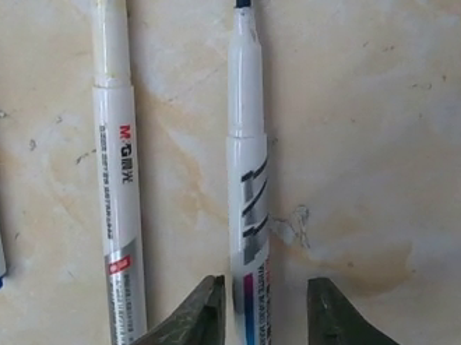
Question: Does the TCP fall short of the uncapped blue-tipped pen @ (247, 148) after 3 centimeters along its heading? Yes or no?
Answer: No.

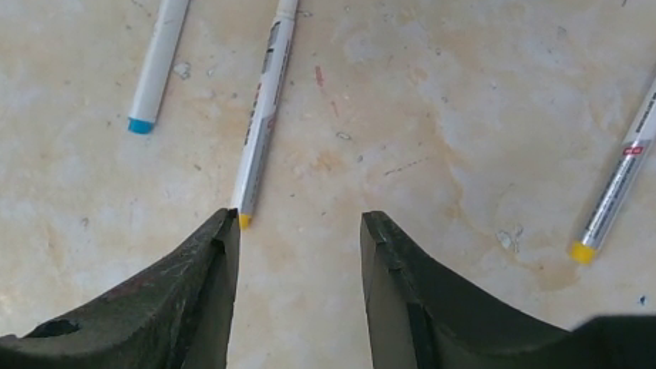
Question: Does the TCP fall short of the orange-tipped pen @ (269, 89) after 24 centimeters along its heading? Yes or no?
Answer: No.

